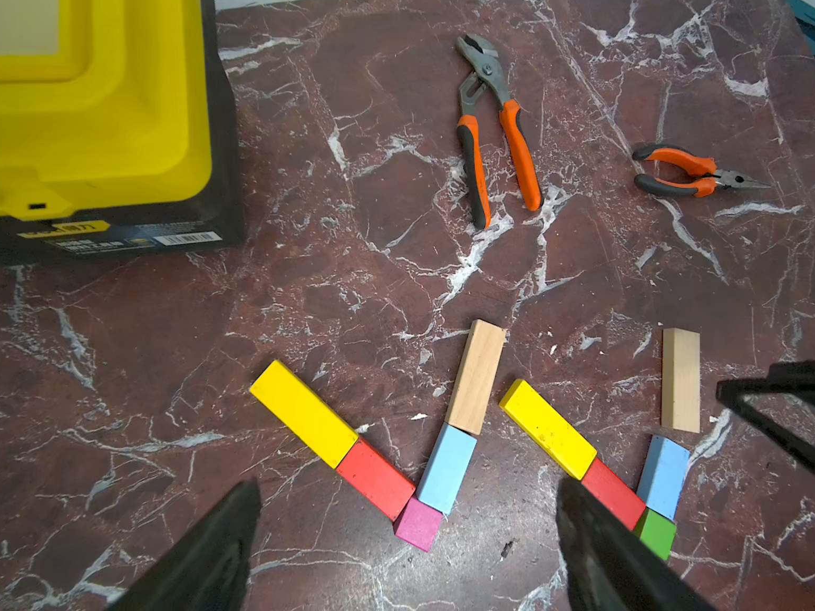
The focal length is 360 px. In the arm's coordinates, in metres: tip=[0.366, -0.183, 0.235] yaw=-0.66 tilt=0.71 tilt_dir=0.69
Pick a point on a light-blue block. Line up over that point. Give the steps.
Light-blue block: at (454, 445)
Spot straight below the gripper: (359, 414)
Gap right in the picture ≈ 0.080 m
Gap up in the picture ≈ -0.023 m
Picture right, in the arm's axes = (cos(yaw), sin(yaw)) = (cos(-0.66), sin(-0.66)) = (0.790, -0.613)
Picture up, in the arm's axes = (-sin(yaw), cos(yaw)) = (0.613, 0.790)
Move = gap right × picture right + gap up × picture up = 0.080 × (0.790, -0.613) + (-0.023) × (0.613, 0.790) = (0.049, -0.067) m
Target = tip + move = (0.366, -0.183) + (0.049, -0.067) = (0.415, -0.250) m
Length of the move = √(0.049² + (-0.067)²) = 0.083 m
Lined up before moving (within 0.02 m)? 0.083 ≥ 0.02, so no
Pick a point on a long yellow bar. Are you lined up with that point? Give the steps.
Long yellow bar: at (524, 405)
Spot straight below the gripper: (359, 414)
Gap right in the picture ≈ 0.145 m
Gap up in the picture ≈ 0.006 m
Picture right, in the arm's axes = (cos(yaw), sin(yaw)) = (cos(-0.66), sin(-0.66)) = (0.790, -0.613)
Picture up, in the arm's axes = (-sin(yaw), cos(yaw)) = (0.613, 0.790)
Move = gap right × picture right + gap up × picture up = 0.145 × (0.790, -0.613) + 0.006 × (0.613, 0.790) = (0.118, -0.084) m
Target = tip + move = (0.366, -0.183) + (0.118, -0.084) = (0.484, -0.267) m
Length of the move = √(0.118² + (-0.084)²) = 0.145 m
Lined up (within 0.02 m)? 0.145 ≥ 0.02, so no
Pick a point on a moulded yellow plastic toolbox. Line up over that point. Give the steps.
Moulded yellow plastic toolbox: at (67, 148)
Spot straight below the gripper: (359, 414)
Gap right in the picture ≈ -0.134 m
Gap up in the picture ≈ 0.117 m
Picture right, in the arm's axes = (cos(yaw), sin(yaw)) = (cos(-0.66), sin(-0.66)) = (0.790, -0.613)
Picture up, in the arm's axes = (-sin(yaw), cos(yaw)) = (0.613, 0.790)
Move = gap right × picture right + gap up × picture up = -0.134 × (0.790, -0.613) + 0.117 × (0.613, 0.790) = (-0.034, 0.175) m
Target = tip + move = (0.366, -0.183) + (-0.034, 0.175) = (0.332, -0.008) m
Length of the move = √((-0.034)² + 0.175²) = 0.178 m
Lined up before moving (within 0.02 m)? 0.178 ≥ 0.02, so no
